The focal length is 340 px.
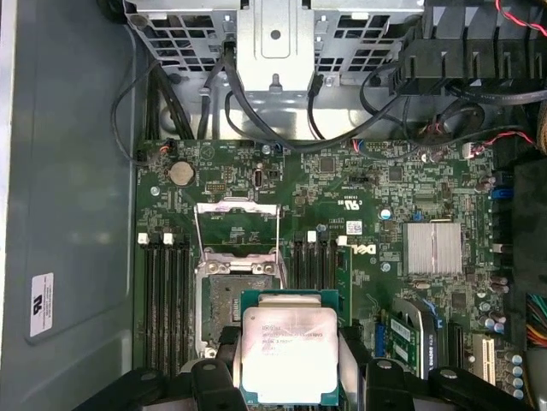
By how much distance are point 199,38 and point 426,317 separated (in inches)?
9.77

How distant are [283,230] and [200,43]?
15.9cm

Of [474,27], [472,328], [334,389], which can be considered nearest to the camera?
[334,389]

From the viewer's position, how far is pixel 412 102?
0.29 meters

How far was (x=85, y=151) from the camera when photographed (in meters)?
0.21

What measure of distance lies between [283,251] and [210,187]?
82 millimetres

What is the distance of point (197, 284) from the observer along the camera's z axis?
0.28m

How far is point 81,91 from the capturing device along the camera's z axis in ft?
0.69

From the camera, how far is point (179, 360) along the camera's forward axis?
0.913 ft

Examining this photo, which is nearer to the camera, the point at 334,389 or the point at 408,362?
the point at 334,389

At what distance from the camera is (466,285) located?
28.1 cm

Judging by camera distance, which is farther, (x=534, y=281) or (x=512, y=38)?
(x=534, y=281)

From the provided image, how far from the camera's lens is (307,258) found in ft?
0.92

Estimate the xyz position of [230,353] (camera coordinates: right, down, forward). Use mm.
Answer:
(-15, 53, 125)

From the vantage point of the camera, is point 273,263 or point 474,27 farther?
point 273,263

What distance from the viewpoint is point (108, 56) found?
0.24 meters

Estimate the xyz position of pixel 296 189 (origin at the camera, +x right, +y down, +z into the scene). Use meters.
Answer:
(0.021, -0.017, 0.287)

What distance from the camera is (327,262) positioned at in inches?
10.98

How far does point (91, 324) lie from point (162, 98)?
7.82 inches

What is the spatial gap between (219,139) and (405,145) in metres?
0.16

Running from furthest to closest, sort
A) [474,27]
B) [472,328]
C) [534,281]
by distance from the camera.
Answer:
[472,328] > [534,281] > [474,27]

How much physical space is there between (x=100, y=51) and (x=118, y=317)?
7.66 inches

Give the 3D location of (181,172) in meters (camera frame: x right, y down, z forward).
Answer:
(-0.075, -0.031, 0.283)
